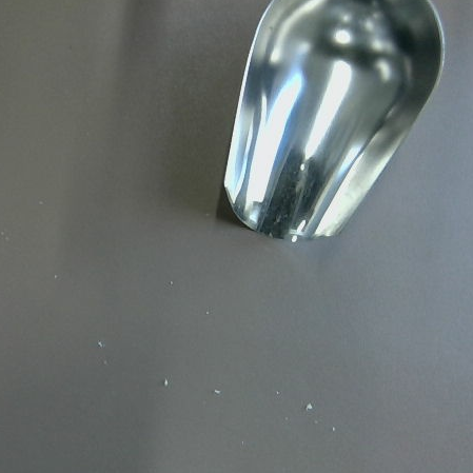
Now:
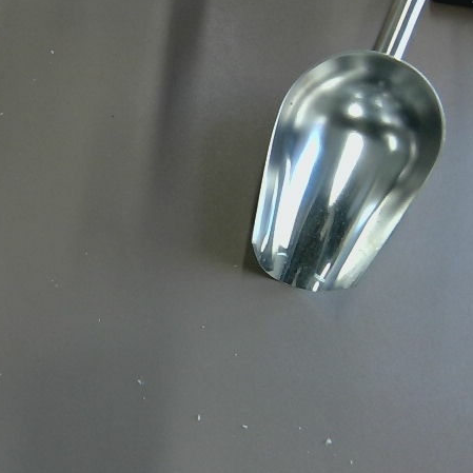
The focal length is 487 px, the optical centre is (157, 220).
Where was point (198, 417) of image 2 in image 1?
[165, 382]
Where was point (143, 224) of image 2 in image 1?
[105, 170]
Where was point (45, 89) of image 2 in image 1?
out of view
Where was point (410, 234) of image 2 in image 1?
[402, 178]
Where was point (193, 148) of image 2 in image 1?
[160, 83]
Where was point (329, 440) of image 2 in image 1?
[309, 406]
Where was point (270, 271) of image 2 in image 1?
[245, 220]
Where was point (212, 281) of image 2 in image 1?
[181, 232]
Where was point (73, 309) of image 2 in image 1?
[26, 264]
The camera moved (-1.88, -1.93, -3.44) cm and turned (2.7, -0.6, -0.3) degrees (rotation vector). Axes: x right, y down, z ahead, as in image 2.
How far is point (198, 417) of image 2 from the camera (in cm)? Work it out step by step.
Same point in image 1: (165, 382)
Lens distortion: small
With the camera's turn undone = (165, 382) rotated by (-2.7, 0.6, 0.3) degrees = (169, 408)
Shift in x = 169 − 198 = -29 px
Pixels from centre = 169 − 157 = 12 px
Depth = (focal length × move right − pixels from centre × move ahead) / shift = (487 × (-1.88) − 12 × (-3.44)) / (-29) = (-915.56 − (-41.28)) / (-29) = -874.28 / (-29) = 30.1 cm
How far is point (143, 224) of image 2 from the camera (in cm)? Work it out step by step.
Same point in image 1: (105, 170)
Lens distortion: small
With the camera's turn undone = (105, 170) rotated by (-2.7, 0.6, 0.3) degrees = (111, 193)
Shift in x = 111 − 143 = -32 px
Pixels from centre = 111 − 157 = -46 px
Depth = (focal length × move right − pixels from centre × move ahead) / shift = (487 × (-1.88) − (-46) × (-3.44)) / (-32) = (-915.56 − 158.24) / (-32) = -1073.8 / (-32) = 33.6 cm
